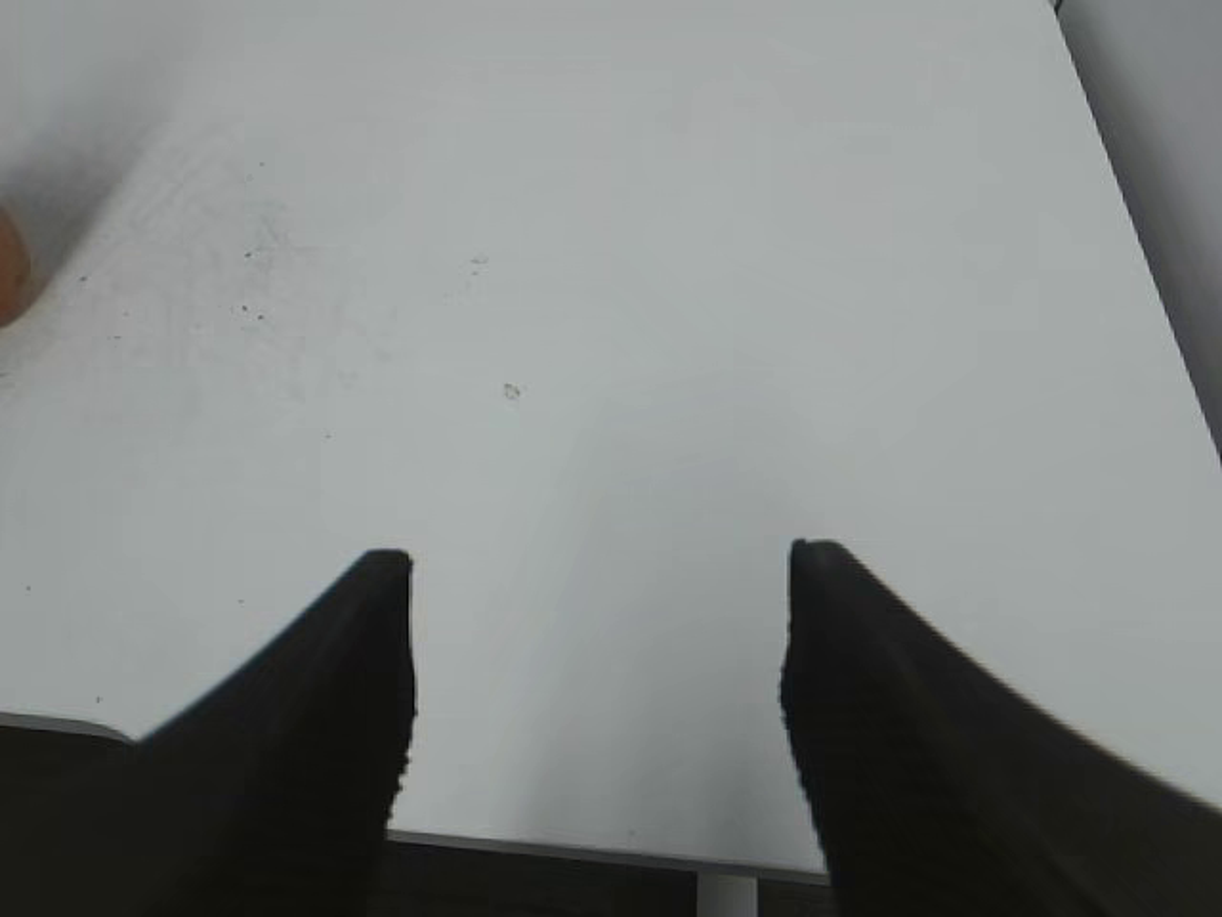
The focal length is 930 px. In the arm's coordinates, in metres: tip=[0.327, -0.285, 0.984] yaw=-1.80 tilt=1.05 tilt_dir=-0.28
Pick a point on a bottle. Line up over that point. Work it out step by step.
Bottle: at (10, 268)
Spot straight below the gripper: (530, 906)
Offset right in the image: about -0.238 m
Offset up in the image: about 0.254 m
Image right, in the arm's axes = (cos(yaw), sin(yaw)) = (cos(-1.80), sin(-1.80)) = (-0.227, -0.974)
Image up, in the arm's axes = (-sin(yaw), cos(yaw)) = (0.974, -0.227)
Move = offset right * image right + offset up * image up = -0.238 * (-0.227, -0.974) + 0.254 * (0.974, -0.227) = (0.301, 0.174) m
Goal = tip + move = (0.327, -0.285) + (0.301, 0.174) = (0.628, -0.111) m
Length of the move = sqrt(0.301^2 + 0.174^2) = 0.348 m
Lined up before moving (within 0.02 m)? 0.348 >= 0.02, so no
